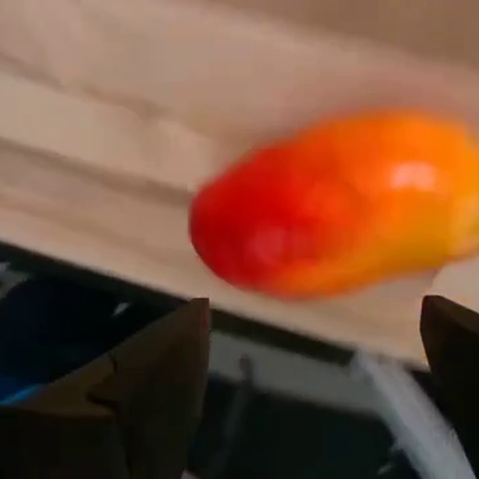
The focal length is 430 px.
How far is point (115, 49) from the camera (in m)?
0.167
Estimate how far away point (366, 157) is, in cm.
13.7
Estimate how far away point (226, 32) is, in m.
0.151
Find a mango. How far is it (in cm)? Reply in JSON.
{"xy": [369, 200], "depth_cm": 13.7}
